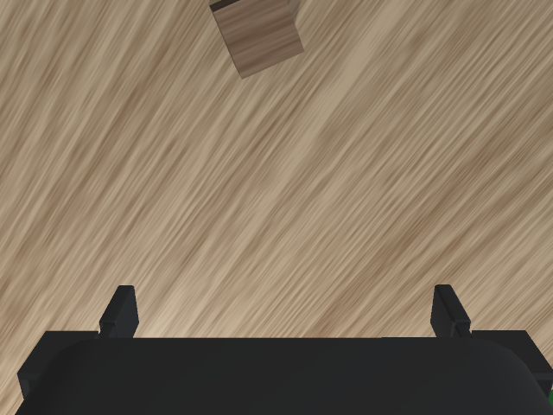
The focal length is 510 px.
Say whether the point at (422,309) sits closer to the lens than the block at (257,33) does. no
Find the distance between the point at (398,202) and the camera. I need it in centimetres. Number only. 28.3
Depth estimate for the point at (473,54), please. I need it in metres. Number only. 0.253
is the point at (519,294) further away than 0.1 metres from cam yes
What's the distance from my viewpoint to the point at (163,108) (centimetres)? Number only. 23.8
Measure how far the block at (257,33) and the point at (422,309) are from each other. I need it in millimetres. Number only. 202
